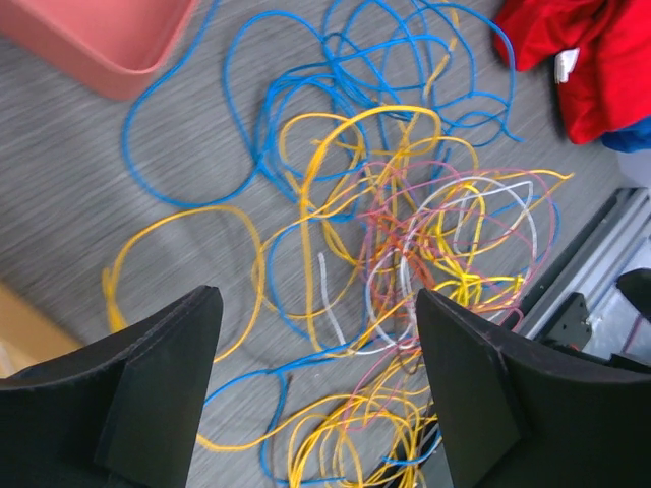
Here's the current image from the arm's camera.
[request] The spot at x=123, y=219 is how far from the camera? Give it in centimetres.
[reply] Approximately 20.3 centimetres
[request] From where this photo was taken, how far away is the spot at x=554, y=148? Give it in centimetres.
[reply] Approximately 41.1 centimetres
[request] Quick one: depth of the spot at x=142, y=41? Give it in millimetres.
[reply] Approximately 198 millimetres
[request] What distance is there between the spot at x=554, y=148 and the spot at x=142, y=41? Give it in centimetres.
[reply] Approximately 39.2 centimetres
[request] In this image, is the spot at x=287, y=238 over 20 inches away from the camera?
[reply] No
